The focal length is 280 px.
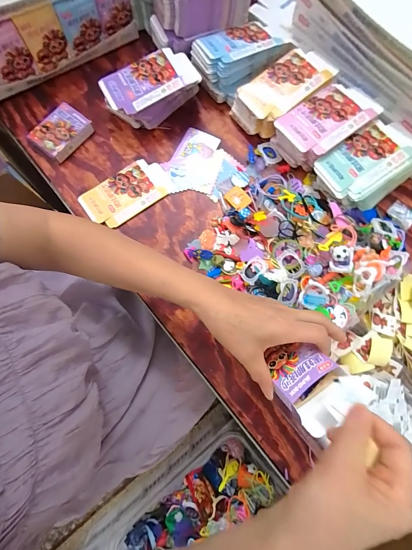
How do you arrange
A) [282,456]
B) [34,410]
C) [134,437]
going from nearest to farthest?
[34,410], [282,456], [134,437]

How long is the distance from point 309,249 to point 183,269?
0.210m

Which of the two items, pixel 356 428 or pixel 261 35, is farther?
pixel 261 35

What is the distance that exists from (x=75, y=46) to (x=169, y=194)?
320 mm

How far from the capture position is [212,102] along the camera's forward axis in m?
0.518

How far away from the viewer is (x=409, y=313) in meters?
0.428

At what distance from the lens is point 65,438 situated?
0.742 feet

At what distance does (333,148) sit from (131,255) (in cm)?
35.9

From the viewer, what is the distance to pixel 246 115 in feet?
1.564

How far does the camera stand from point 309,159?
0.451 m

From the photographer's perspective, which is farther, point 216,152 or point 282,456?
point 216,152

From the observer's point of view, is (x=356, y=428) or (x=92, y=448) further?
(x=92, y=448)

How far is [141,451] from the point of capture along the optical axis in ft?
1.479

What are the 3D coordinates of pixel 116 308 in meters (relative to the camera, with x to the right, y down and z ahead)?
(-0.157, 0.060, 0.486)

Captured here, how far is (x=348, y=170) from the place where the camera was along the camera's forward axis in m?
0.436

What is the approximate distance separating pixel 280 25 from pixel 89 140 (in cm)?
40.9

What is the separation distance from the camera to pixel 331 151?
17.29 inches

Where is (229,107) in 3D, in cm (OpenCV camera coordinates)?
(4.3, -31.1, 51.2)

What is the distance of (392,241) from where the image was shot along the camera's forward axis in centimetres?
44.8

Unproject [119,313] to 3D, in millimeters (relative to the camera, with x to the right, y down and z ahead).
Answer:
(-149, 66, 475)

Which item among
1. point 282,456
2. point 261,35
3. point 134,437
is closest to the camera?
point 282,456

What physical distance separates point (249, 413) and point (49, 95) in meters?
0.653

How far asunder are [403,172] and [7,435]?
1.893 ft
